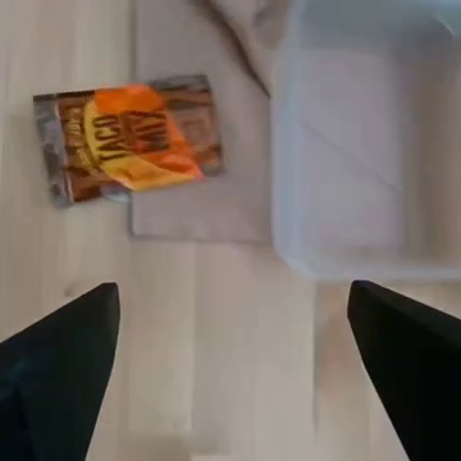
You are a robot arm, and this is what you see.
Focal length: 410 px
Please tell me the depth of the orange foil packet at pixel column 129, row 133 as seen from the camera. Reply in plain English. The orange foil packet at pixel column 129, row 133 sits 29 cm from the camera.
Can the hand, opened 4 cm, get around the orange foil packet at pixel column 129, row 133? No
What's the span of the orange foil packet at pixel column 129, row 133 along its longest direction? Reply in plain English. A ruler laid along the orange foil packet at pixel column 129, row 133 would read about 13 cm.
